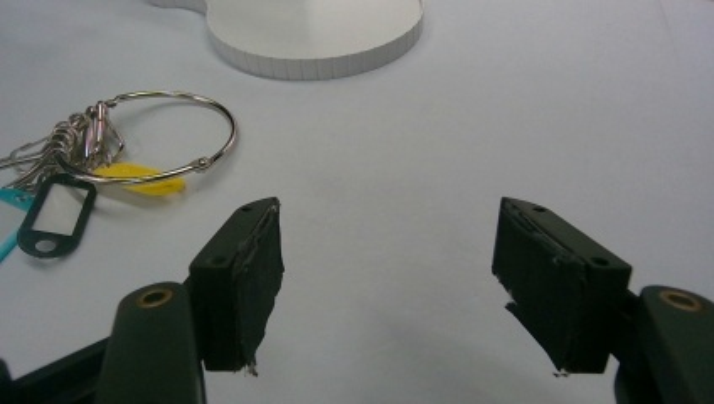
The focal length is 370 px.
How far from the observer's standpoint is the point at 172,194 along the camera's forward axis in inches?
7.31

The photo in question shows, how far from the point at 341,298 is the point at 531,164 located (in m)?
0.126

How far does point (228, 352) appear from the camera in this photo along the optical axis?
0.230 ft

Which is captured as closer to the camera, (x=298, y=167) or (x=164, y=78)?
(x=298, y=167)

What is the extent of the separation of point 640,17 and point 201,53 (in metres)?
0.348

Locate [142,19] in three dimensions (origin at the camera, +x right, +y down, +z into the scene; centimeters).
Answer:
(-17.9, -15.3, 30.4)

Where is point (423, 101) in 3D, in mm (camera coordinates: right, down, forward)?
(42, -63, 230)

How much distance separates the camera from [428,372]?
13.3 cm

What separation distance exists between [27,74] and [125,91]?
3.14 inches

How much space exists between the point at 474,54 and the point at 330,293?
0.206 metres

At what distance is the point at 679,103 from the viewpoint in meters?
0.227

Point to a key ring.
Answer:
(127, 142)

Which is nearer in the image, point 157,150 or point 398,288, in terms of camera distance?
point 398,288

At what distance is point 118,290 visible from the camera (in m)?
0.154

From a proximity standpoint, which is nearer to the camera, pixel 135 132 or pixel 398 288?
pixel 398 288

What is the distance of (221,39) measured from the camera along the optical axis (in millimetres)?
255

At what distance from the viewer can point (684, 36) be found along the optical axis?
275 mm

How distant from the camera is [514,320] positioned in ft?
0.474
